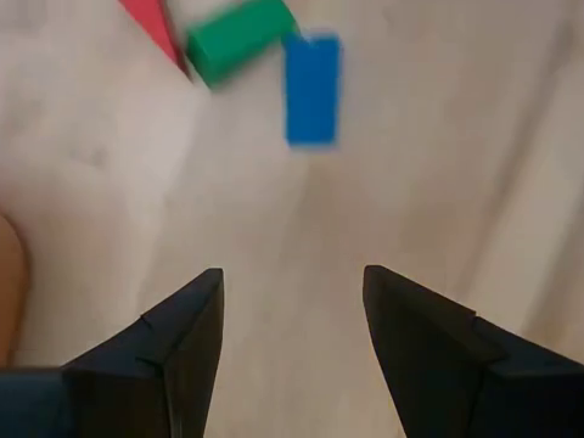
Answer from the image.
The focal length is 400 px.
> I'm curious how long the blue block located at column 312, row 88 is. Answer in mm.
60
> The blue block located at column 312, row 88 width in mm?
31
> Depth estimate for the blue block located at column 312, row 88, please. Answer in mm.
223
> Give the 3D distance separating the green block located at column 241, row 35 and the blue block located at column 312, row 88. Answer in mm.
49
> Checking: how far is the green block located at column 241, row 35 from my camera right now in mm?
219
